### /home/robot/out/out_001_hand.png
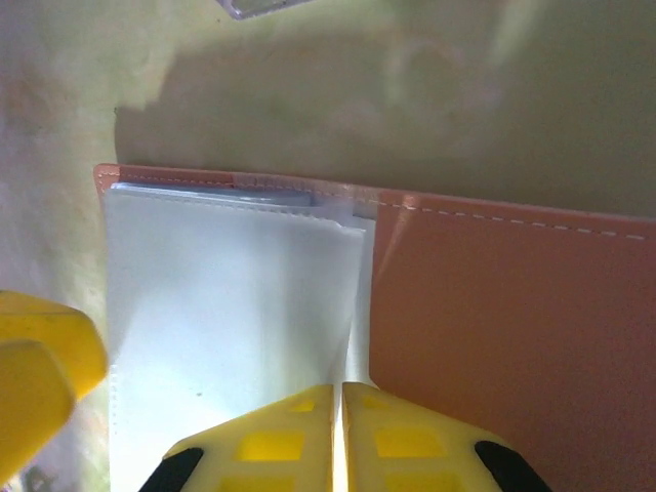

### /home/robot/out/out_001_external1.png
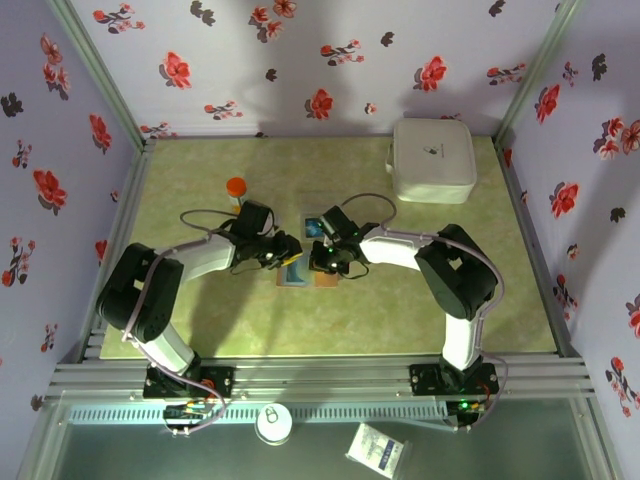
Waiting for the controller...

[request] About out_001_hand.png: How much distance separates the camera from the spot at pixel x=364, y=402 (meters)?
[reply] Roughly 0.080 m.
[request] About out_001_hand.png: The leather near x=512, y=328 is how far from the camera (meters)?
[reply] Roughly 0.076 m.
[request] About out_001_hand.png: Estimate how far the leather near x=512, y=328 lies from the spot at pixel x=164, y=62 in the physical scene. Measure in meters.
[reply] Roughly 0.108 m.
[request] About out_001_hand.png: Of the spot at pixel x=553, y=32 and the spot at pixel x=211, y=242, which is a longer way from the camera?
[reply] The spot at pixel x=211, y=242.
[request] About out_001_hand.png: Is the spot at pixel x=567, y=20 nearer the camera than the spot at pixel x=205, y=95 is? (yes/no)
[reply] Yes.
